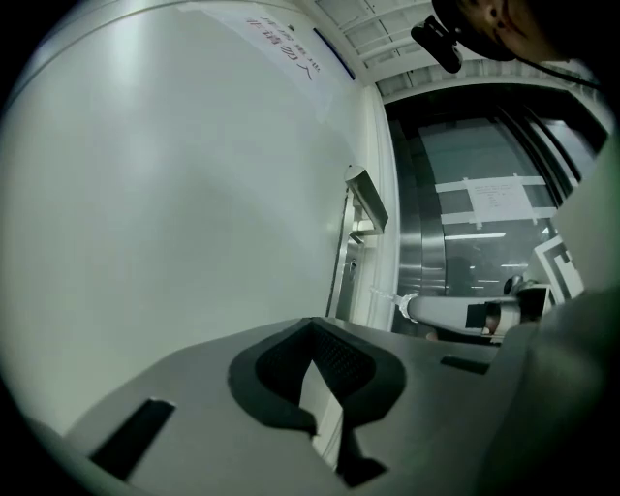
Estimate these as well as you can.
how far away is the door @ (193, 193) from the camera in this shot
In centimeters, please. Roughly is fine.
9 cm.
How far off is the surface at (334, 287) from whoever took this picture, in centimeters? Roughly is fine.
21 cm.
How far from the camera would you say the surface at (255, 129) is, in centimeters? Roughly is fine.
12 cm.
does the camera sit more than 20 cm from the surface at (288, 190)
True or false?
False.
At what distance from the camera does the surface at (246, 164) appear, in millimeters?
116 mm.
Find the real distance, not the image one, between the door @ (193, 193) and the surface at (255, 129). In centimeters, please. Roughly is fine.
9 cm.
